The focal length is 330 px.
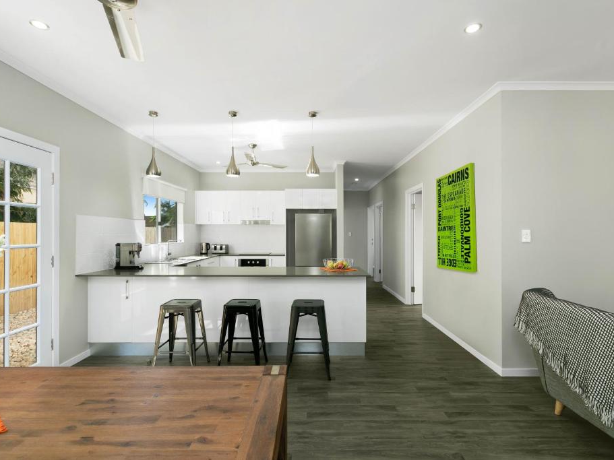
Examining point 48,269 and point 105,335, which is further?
point 105,335

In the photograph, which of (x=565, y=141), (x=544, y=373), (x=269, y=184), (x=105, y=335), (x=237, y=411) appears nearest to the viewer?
(x=237, y=411)

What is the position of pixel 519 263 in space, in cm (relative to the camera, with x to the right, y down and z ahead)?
(188, 30, 291)

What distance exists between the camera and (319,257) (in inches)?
241

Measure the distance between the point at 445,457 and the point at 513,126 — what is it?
2.66 meters

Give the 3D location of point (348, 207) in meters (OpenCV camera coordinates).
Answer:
(1.15, -0.64, 9.31)

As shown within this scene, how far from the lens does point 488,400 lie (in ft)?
8.20

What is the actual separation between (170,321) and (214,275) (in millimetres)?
653

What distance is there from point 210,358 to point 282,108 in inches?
106

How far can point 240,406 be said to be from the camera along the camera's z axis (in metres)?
1.03

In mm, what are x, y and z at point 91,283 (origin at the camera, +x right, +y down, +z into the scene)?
(-2192, 544, 3465)

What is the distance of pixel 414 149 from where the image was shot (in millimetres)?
5129

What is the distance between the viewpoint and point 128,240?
4.20 meters

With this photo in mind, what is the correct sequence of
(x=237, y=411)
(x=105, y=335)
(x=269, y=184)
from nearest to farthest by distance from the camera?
1. (x=237, y=411)
2. (x=105, y=335)
3. (x=269, y=184)

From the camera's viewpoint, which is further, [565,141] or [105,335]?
[105,335]

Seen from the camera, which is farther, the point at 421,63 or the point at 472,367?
the point at 472,367

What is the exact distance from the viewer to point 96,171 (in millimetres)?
3600

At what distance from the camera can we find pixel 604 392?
5.41 feet

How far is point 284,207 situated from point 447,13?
459cm

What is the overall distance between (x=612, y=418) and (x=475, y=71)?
97.7 inches

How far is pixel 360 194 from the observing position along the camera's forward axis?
9.39 metres

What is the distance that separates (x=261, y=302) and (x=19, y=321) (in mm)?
1961

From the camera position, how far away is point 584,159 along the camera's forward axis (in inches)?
114
